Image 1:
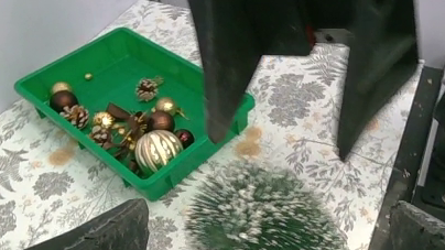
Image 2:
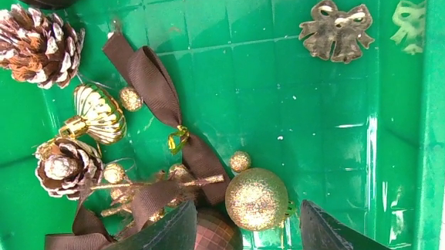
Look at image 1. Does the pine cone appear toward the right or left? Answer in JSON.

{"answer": "left"}

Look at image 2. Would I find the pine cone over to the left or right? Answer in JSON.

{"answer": "left"}

